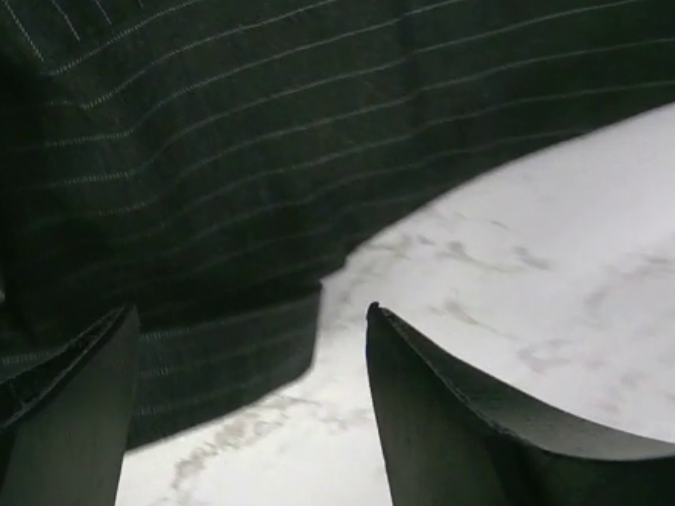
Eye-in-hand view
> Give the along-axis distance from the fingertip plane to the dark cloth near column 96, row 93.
Roughly 63 millimeters.
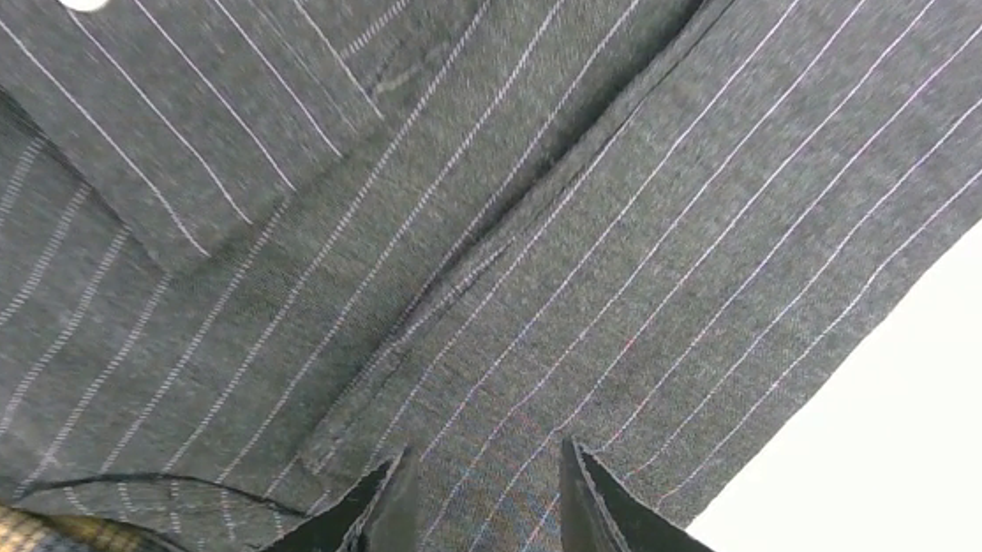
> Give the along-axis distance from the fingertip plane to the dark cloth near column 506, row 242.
Roughly 34 millimeters.
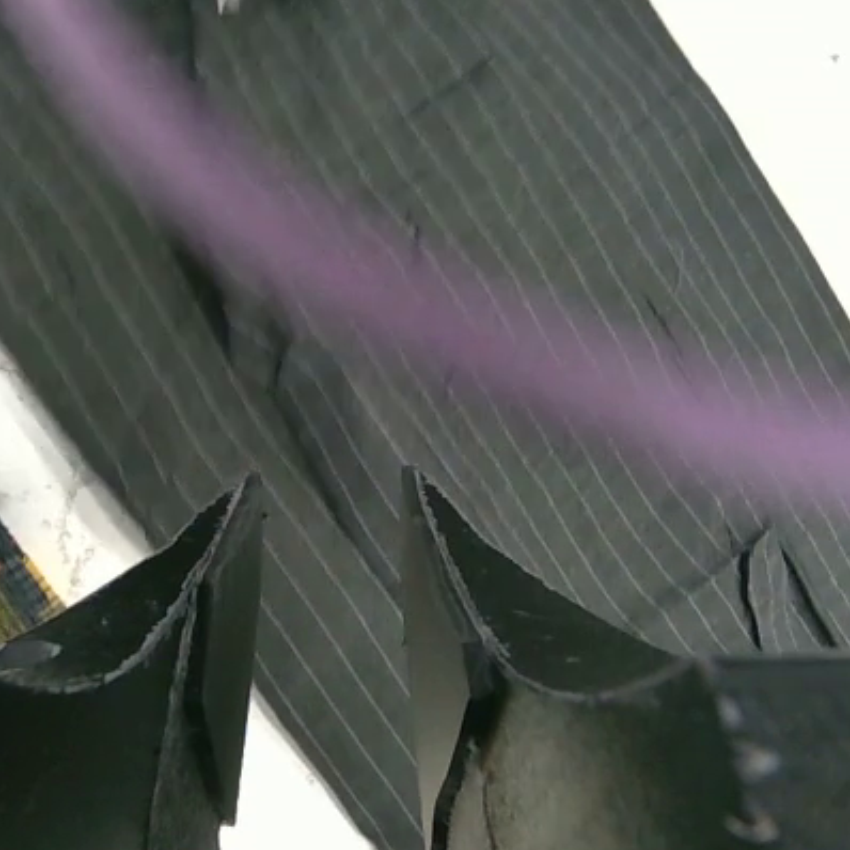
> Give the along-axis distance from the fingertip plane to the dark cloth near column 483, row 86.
Roughly 209 millimeters.
